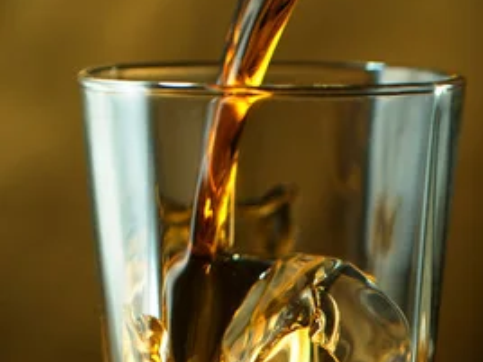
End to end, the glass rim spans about 8.2 centimetres.
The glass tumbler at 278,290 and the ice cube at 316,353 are 1.6 centimetres apart.
